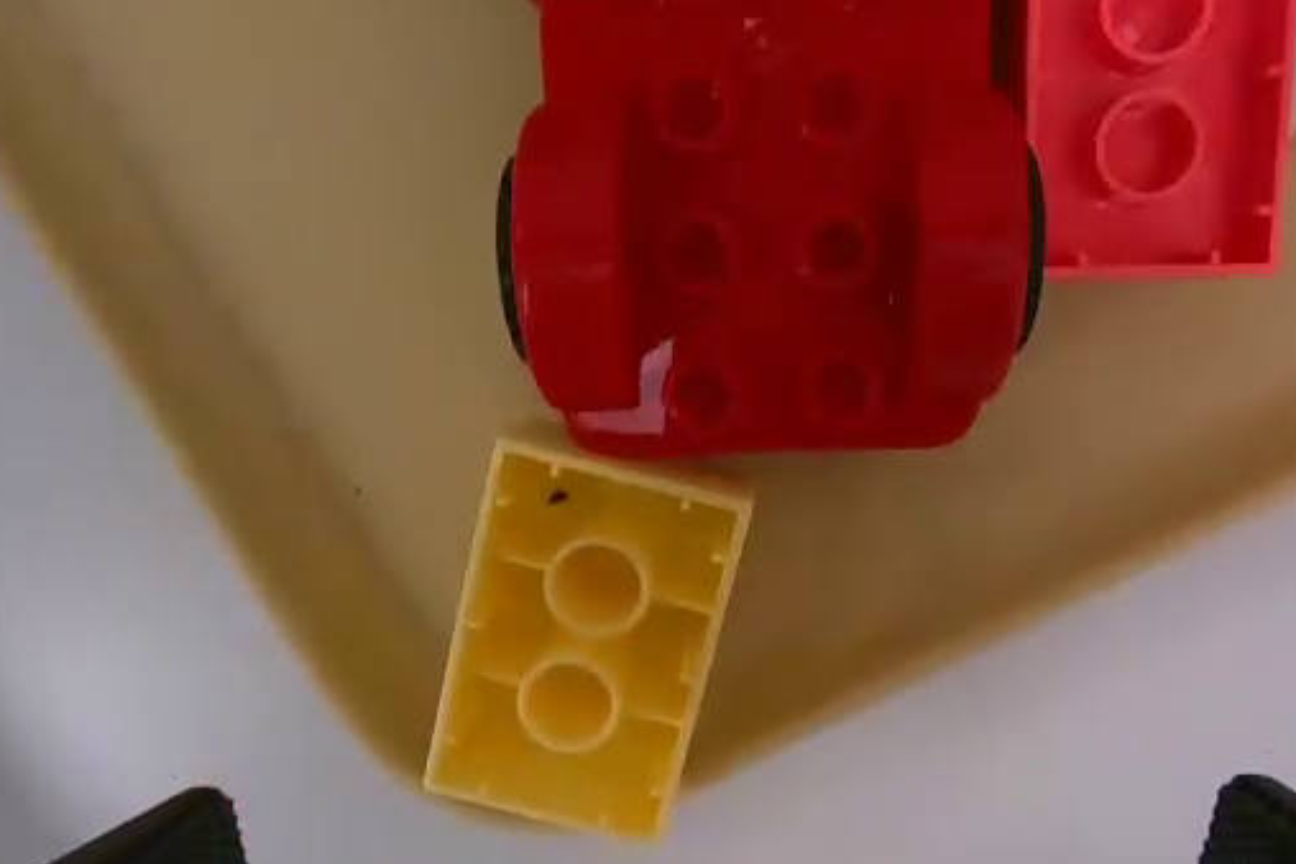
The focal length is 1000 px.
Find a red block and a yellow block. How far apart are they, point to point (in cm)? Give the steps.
Red block: pixel (1156, 85), depth ≈ 11.5 cm
Yellow block: pixel (573, 640), depth ≈ 13.0 cm
Offset in the image plane ≈ 9.7 cm
Depth offset = 13.0 - 11.5 = 1.5 cm
Straight-line distance = sqrt(offset in the image plane^2 + depth offset^2) = sqrt(9.7^2 + 1.5^2) = 9.8 cm
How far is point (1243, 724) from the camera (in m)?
0.150
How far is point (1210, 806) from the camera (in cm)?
15.3
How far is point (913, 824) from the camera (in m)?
0.155
